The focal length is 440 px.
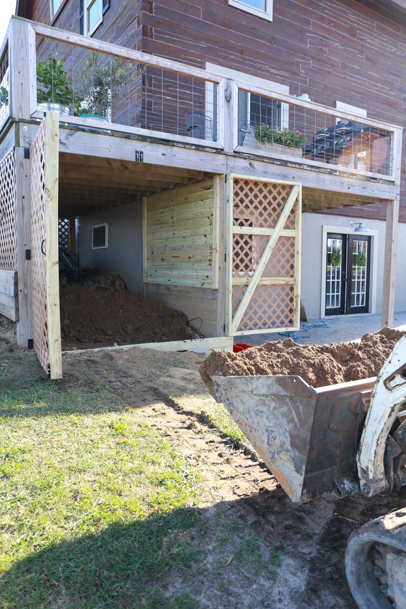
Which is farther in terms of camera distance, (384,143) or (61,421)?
(384,143)

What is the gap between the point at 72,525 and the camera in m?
2.21

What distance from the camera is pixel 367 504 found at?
2.55 m

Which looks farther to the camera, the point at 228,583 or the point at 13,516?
the point at 13,516

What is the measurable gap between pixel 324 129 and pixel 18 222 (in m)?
7.47

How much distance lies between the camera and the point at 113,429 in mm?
3459

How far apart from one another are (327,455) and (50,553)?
4.33ft

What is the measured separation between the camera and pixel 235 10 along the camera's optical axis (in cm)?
923

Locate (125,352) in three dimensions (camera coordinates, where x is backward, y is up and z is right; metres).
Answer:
(-5.92, -0.64, -1.03)

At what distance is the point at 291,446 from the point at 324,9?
39.9 feet

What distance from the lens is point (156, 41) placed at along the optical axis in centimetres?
801

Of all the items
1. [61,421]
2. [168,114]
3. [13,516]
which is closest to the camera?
[13,516]

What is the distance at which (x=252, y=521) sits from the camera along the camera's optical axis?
7.76ft

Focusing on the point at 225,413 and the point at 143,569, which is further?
the point at 225,413

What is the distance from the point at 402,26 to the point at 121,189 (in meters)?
10.4

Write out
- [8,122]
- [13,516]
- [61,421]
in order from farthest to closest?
1. [8,122]
2. [61,421]
3. [13,516]

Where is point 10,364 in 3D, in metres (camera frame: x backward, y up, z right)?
(-5.09, -0.69, -2.20)

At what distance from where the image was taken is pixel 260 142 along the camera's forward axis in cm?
763

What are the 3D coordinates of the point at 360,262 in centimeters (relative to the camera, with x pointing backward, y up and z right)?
(-1210, 114, 430)

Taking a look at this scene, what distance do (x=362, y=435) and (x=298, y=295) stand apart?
18.4ft

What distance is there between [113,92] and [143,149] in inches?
80.0

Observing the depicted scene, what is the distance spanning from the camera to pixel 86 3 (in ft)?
33.3

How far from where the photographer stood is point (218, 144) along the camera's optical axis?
6.38m
